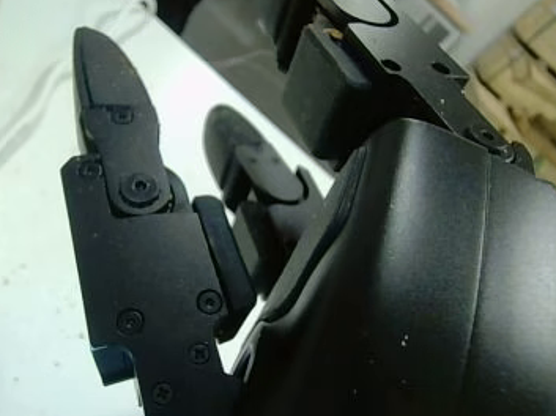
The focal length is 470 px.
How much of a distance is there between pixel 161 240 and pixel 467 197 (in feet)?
0.157

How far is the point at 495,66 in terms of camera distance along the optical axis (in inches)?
94.26

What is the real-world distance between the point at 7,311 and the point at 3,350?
20 mm

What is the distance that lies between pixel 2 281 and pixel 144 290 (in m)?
0.191

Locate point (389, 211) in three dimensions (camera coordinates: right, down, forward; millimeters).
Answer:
(15, 1, 64)

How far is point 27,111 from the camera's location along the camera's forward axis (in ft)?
0.991

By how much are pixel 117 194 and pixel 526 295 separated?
6.4 centimetres

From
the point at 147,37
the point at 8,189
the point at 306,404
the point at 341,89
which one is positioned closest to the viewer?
the point at 306,404

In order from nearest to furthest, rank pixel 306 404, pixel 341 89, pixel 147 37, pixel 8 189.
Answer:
pixel 306 404, pixel 341 89, pixel 8 189, pixel 147 37

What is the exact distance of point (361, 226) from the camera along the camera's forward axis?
0.064m

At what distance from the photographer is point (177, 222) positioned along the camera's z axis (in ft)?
0.265

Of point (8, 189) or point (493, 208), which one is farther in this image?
point (8, 189)

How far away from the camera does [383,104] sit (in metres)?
0.097

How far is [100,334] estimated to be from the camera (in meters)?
0.069

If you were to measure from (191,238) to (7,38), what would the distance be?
0.336 meters

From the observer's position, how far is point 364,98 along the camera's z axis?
0.314 ft

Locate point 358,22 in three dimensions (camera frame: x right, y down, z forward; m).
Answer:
(0.017, -0.039, 0.103)

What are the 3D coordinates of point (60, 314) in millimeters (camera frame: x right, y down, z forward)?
(-111, 55, 233)

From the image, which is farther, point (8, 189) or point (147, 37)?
point (147, 37)

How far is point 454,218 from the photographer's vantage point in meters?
0.067

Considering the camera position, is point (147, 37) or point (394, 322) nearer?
point (394, 322)

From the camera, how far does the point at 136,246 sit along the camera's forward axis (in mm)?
77

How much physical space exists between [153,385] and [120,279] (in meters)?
0.017
